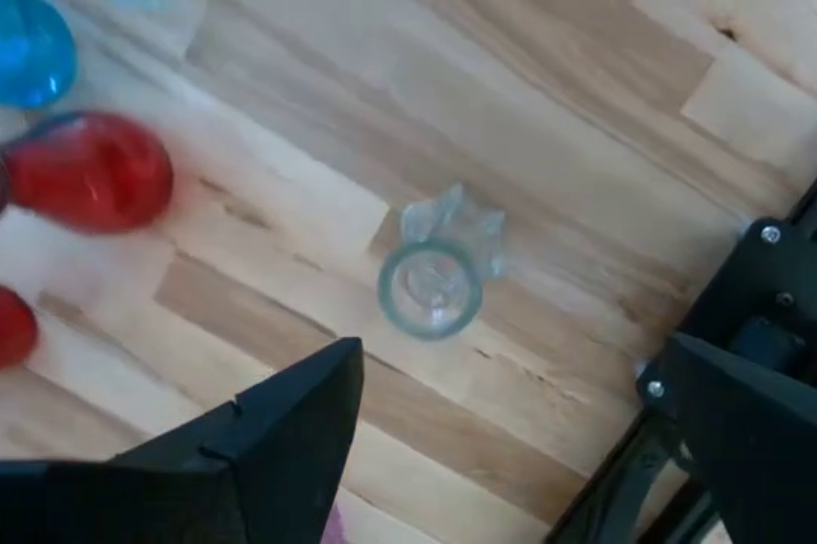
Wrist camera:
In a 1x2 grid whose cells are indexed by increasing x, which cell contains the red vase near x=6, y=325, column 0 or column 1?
Column 0

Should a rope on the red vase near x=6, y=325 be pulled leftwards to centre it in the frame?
No

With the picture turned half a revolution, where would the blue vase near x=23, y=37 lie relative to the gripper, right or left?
Right

